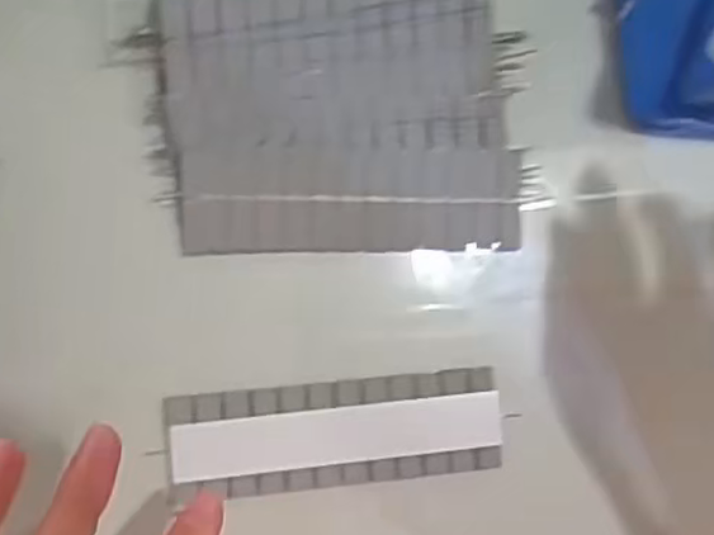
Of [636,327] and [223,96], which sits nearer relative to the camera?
[223,96]

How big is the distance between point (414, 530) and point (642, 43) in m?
0.21

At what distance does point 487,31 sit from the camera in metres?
0.34

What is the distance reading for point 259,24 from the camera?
32.8 centimetres

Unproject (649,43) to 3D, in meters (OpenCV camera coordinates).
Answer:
(0.116, -0.088, 0.349)

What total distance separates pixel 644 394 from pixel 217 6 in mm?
228

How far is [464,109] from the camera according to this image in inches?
13.53

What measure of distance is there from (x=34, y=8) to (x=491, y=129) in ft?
0.59

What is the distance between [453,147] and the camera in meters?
0.34

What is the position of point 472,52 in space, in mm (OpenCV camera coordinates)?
(45, -84, 343)

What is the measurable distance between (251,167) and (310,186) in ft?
0.08

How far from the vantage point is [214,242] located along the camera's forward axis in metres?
0.33

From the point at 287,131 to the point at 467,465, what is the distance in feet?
0.48

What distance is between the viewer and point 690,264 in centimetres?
36.6

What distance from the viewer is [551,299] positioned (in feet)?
1.17

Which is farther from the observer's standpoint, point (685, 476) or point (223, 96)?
point (685, 476)

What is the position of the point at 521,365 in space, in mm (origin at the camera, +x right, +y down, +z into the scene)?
(65, 39, 349)

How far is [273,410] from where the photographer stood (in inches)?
13.05

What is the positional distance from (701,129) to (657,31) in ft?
0.14

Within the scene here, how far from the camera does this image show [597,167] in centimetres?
36.2
